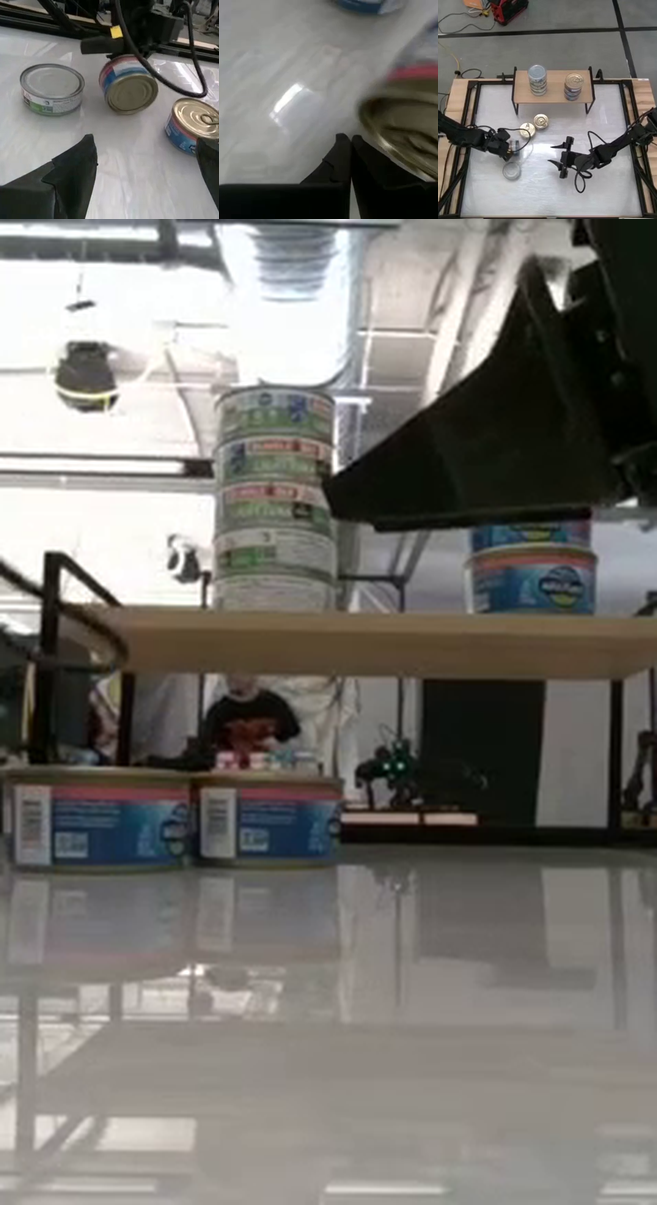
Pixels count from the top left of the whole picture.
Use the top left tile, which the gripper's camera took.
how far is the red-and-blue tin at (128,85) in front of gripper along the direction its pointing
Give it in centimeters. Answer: 17.1
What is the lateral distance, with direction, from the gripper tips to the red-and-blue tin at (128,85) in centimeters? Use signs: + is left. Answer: 1.5
